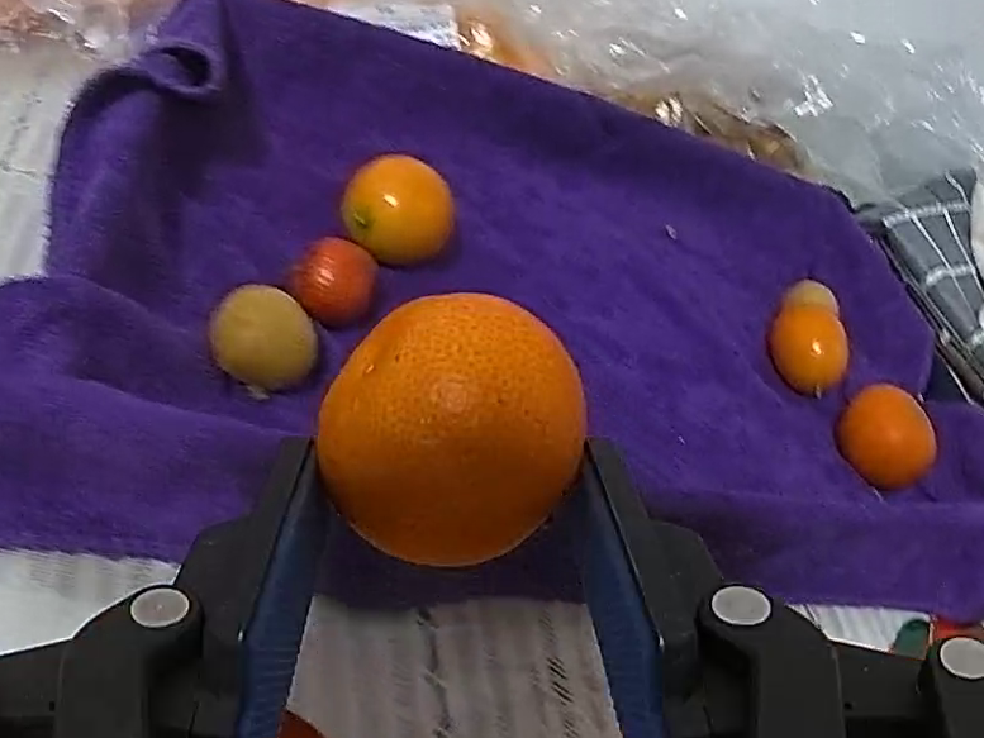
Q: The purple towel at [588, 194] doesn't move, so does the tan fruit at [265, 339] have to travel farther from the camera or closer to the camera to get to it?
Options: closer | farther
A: farther
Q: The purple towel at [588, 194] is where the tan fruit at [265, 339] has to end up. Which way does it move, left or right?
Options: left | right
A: right
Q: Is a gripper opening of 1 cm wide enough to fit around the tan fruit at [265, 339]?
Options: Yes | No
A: No
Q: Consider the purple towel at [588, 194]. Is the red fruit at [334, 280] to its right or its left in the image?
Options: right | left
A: left
